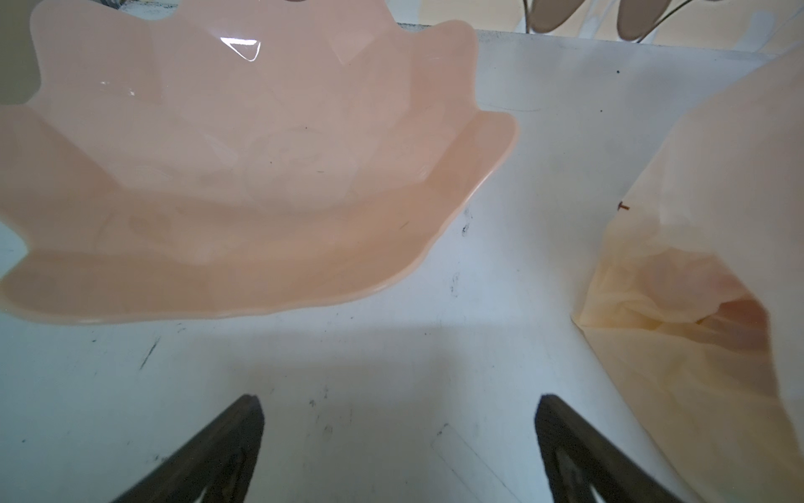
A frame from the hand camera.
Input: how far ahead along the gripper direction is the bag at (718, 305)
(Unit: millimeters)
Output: 48 millimeters.
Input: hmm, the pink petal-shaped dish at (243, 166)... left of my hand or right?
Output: Confirmed: left.
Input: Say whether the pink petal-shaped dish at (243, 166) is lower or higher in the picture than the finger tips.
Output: The pink petal-shaped dish at (243, 166) is higher in the picture.
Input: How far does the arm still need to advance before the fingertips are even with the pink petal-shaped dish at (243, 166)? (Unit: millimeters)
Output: The pink petal-shaped dish at (243, 166): 130 millimeters.
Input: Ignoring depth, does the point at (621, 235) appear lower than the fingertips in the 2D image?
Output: No.
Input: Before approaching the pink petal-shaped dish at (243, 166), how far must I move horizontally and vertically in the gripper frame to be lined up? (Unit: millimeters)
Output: Move the gripper 106 millimeters left and 50 millimeters up.
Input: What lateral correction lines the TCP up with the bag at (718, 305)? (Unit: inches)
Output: Roughly 6.1 inches right.
